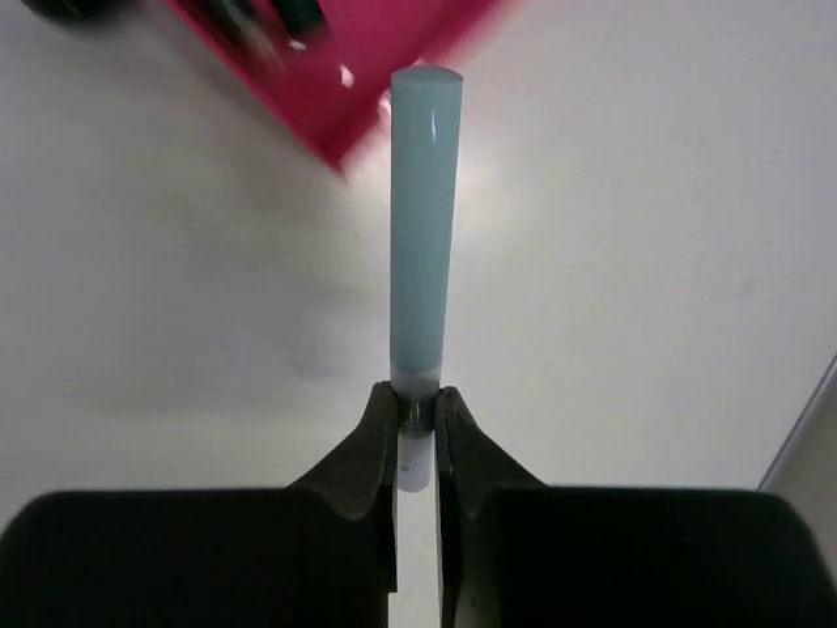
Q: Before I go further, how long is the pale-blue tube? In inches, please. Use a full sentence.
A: Tip to tip, the pale-blue tube measures about 2.9 inches.
